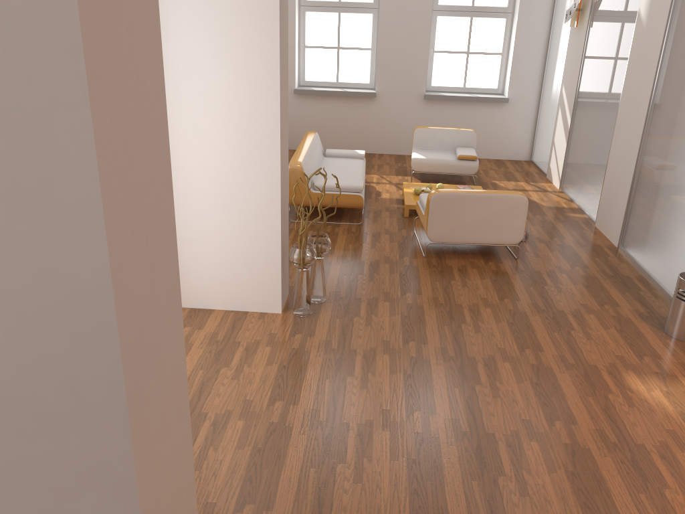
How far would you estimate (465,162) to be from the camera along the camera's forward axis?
26.4 ft

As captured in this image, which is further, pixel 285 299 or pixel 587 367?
pixel 285 299

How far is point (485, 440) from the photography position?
10.5 feet

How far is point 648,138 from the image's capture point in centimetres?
555

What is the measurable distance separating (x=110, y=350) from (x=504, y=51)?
9261 millimetres

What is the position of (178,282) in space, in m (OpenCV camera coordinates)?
(-0.58, 0.09, 2.08)

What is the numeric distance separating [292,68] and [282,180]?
5929 millimetres

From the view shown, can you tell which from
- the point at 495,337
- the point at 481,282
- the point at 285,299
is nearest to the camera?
the point at 495,337

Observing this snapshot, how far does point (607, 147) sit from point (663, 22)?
1.50 m

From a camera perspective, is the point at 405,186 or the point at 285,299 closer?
the point at 285,299

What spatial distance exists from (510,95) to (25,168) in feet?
29.7

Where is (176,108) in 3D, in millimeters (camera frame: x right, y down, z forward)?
(-1111, -994, 3980)

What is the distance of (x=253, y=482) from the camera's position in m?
2.86

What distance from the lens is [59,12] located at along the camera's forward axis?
4.31 ft

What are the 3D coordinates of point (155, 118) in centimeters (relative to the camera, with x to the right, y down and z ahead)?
(-56, -42, 179)

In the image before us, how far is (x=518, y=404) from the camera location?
11.5 ft

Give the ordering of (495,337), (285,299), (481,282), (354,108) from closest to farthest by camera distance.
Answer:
(495,337) → (285,299) → (481,282) → (354,108)

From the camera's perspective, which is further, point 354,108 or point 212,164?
point 354,108

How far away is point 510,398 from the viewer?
3571mm

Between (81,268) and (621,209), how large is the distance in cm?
573

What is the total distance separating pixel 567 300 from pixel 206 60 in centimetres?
334

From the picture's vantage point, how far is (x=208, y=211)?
4.23 m

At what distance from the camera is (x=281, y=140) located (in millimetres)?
4046
